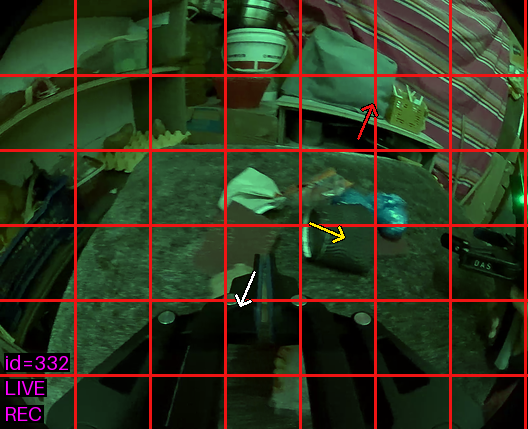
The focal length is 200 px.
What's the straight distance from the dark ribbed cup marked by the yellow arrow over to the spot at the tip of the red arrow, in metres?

Close to 0.789 metres.

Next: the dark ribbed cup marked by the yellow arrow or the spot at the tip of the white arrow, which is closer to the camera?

I'd say the spot at the tip of the white arrow.

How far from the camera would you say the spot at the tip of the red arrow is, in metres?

About 0.689 metres from the camera.

